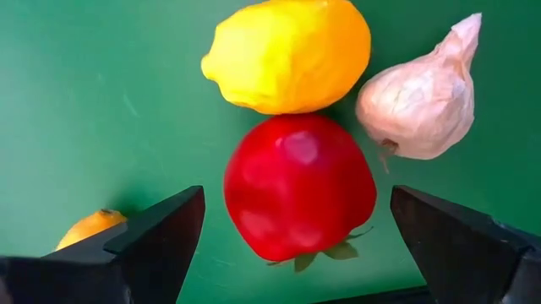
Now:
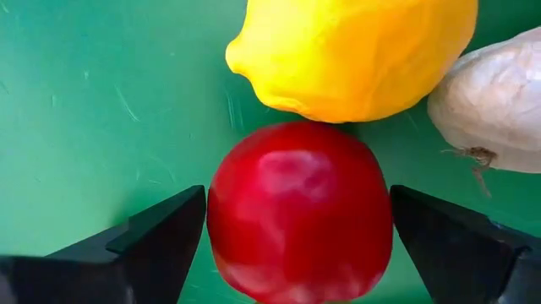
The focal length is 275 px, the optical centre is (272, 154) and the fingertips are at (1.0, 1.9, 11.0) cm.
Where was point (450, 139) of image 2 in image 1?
[369, 133]
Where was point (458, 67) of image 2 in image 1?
[372, 80]
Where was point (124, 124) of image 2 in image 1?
[128, 122]
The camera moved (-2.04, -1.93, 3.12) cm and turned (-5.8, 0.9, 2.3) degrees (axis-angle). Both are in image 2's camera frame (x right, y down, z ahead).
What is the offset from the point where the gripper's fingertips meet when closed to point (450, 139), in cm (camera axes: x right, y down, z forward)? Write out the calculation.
Match in image 1: (369, 133)
Lens distortion: small
With the camera's turn undone = (369, 133) rotated by (5.8, -0.9, -2.3) degrees = (364, 101)
Shift in x = 364 − 450 = -86 px
Pixels from centre = 364 − 272 = 92 px
Depth = (focal length × move right − pixels from centre × move ahead) / shift = (275 × (-2.04) − 92 × 3.12) / (-86) = (-561 − 287.04) / (-86) = -848.04 / (-86) = 9.9 cm
Right of the camera = (x − centre x) × depth / focal length = (450 − 272) × 9.9 / 275 = 6.4 cm
Down from the camera = (y − centre y) × depth / focal length = (139 − 154) × 9.9 / 275 = -0.5 cm
Offset = (right, down, depth) − fingertips = (6.4, -0.5, 9.9) − (1.0, 1.9, 11.0) = (5.4, -2.4, -1.1) cm
Would the fingertips close on that exact spot? no
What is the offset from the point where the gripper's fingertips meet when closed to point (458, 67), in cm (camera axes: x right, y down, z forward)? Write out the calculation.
Match in image 1: (372, 80)
Lens distortion: small
With the camera's turn undone = (372, 80) rotated by (5.8, -0.9, -2.3) degrees = (367, 46)
Shift in x = 367 − 458 = -91 px
Pixels from centre = 367 − 272 = 95 px
Depth = (focal length × move right − pixels from centre × move ahead) / shift = (275 × (-2.04) − 95 × 3.12) / (-91) = (-561 − 296.4) / (-91) = -857.4 / (-91) = 9.4 cm
Right of the camera = (x − centre x) × depth / focal length = (458 − 272) × 9.4 / 275 = 6.4 cm
Down from the camera = (y − centre y) × depth / focal length = (67 − 154) × 9.4 / 275 = -3.0 cm
Offset = (right, down, depth) − fingertips = (6.4, -3.0, 9.4) − (1.0, 1.9, 11.0) = (5.4, -4.9, -1.6) cm
Would the fingertips close on that exact spot? no
